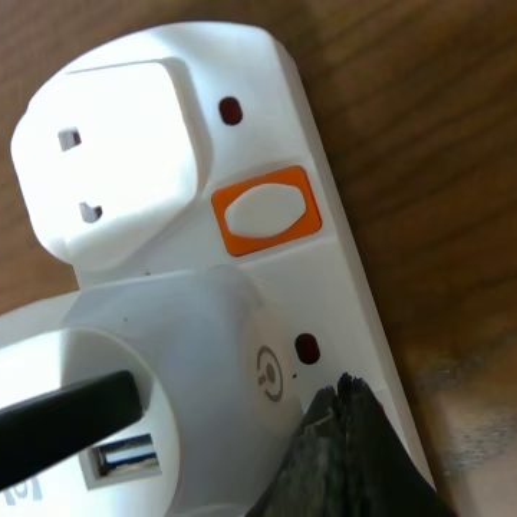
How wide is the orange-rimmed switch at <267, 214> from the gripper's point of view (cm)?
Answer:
2 cm
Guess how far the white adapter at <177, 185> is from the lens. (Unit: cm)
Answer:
10 cm
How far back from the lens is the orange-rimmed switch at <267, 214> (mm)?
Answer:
103 mm
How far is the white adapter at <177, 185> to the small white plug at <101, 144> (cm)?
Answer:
2 cm
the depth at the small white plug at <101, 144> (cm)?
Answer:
11 cm
